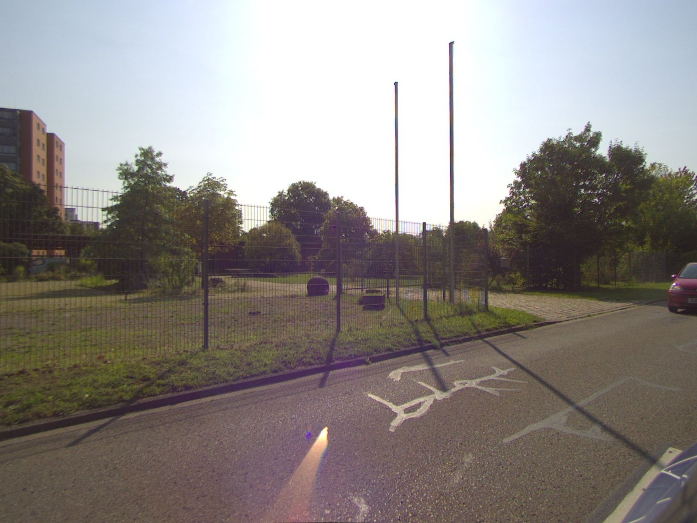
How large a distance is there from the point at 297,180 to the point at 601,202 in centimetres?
6011

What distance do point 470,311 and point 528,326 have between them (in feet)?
4.20

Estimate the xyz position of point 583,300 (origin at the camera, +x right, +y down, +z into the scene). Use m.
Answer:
(8.12, 1.29, 15.42)

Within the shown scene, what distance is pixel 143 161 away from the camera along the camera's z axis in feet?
94.0

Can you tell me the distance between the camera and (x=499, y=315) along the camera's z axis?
9870 millimetres

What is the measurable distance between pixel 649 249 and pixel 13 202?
64.2 metres

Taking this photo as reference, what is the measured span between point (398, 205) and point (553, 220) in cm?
1399

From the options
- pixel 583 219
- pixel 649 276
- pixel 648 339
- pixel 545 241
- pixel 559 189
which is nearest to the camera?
pixel 648 339

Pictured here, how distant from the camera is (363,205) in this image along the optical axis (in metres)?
49.8

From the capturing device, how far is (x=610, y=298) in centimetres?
1615

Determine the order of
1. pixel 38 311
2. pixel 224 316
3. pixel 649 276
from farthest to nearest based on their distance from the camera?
pixel 649 276 → pixel 38 311 → pixel 224 316

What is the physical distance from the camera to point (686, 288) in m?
12.9

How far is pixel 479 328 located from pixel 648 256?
25924 mm

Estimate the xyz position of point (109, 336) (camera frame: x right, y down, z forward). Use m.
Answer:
(-4.24, 1.28, 7.49)

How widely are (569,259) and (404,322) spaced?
52.1 ft

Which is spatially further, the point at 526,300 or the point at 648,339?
the point at 526,300

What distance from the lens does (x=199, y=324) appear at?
9423 millimetres

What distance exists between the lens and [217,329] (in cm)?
845

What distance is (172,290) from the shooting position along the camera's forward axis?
21.6 metres

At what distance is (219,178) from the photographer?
74.0 ft

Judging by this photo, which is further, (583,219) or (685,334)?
(583,219)

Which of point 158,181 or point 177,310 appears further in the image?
point 158,181

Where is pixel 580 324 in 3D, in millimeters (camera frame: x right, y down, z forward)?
(5231, 1357, 10054)
